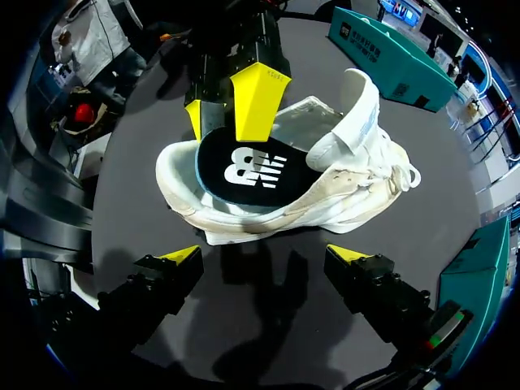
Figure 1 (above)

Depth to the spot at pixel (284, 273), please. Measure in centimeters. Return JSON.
{"estimate_cm": 18}

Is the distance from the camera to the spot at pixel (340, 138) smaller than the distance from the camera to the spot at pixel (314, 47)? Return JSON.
{"estimate": true}

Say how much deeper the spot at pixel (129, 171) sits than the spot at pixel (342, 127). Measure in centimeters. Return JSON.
{"estimate_cm": 15}

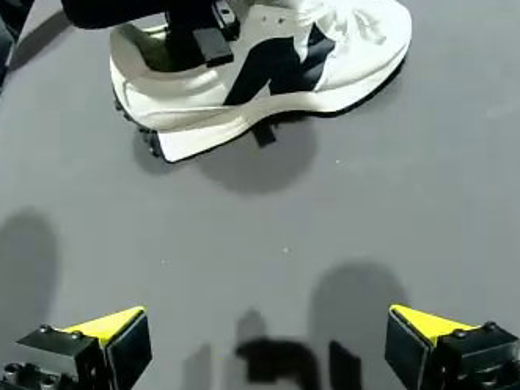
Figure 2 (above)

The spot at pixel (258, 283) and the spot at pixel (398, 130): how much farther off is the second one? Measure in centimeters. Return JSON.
{"estimate_cm": 4}

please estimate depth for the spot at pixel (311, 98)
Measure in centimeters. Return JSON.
{"estimate_cm": 28}

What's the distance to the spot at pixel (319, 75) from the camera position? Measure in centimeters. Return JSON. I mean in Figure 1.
{"estimate_cm": 30}

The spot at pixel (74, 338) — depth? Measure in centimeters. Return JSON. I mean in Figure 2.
{"estimate_cm": 7}

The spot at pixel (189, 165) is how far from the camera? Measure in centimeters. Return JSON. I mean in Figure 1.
{"estimate_cm": 11}

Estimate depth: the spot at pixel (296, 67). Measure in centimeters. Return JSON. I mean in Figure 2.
{"estimate_cm": 25}

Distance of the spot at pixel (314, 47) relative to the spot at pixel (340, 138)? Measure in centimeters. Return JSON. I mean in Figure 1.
{"estimate_cm": 49}

